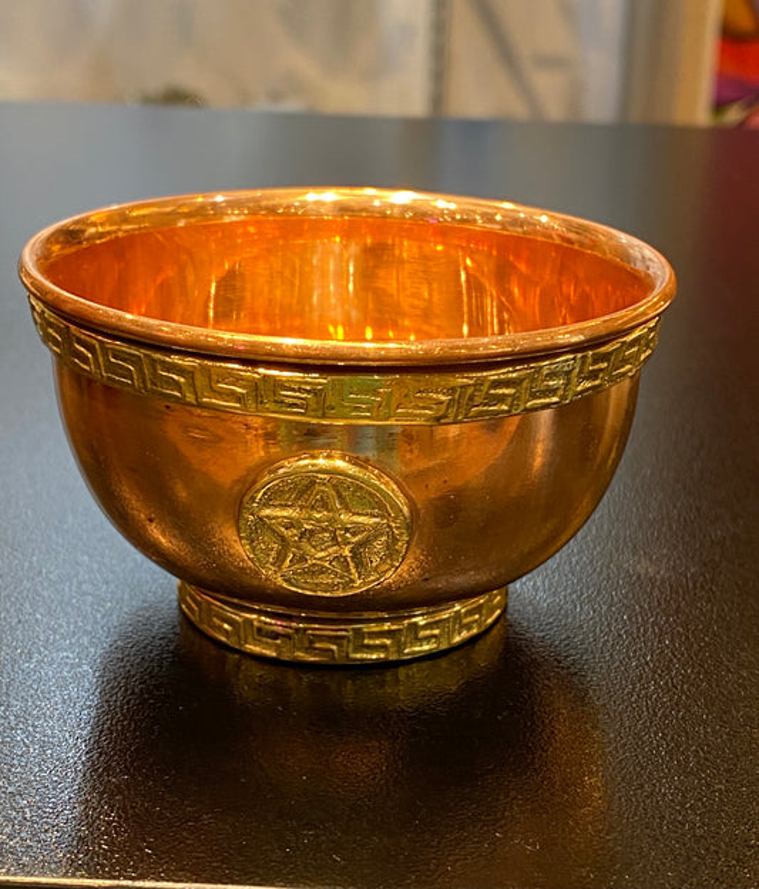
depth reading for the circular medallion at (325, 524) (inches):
8.8
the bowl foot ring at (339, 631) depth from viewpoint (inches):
9.7
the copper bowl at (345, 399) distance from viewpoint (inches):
8.5
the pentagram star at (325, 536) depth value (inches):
8.8
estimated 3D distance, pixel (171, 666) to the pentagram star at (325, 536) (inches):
1.4
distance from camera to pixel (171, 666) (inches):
9.8
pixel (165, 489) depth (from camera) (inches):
9.0
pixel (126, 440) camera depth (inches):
9.0
